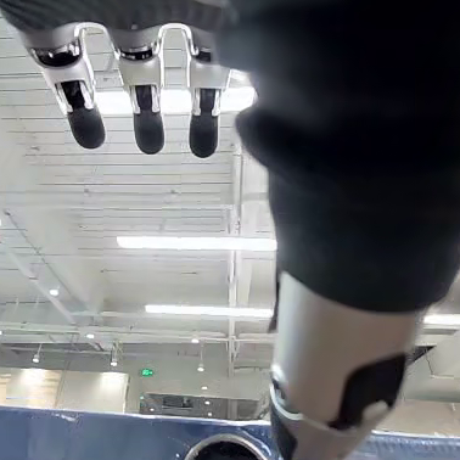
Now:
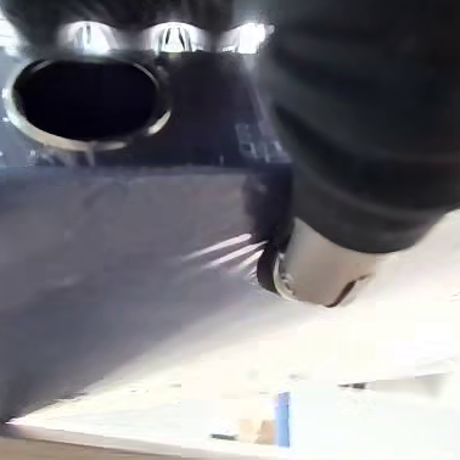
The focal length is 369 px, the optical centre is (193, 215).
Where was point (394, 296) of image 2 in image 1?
out of view
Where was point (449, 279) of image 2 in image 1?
out of view
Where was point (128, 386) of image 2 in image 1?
out of view
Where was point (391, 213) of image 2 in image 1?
on the gripper
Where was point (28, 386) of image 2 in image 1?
out of view
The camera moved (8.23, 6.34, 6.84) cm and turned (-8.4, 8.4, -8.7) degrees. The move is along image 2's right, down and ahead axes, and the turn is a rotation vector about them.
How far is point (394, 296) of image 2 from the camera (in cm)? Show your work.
Same point in image 1: out of view, so can't triangulate
Estimated depth: about 14.7 cm
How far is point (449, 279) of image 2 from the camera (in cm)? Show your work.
Same point in image 1: out of view, so can't triangulate
Estimated depth: about 15.1 cm
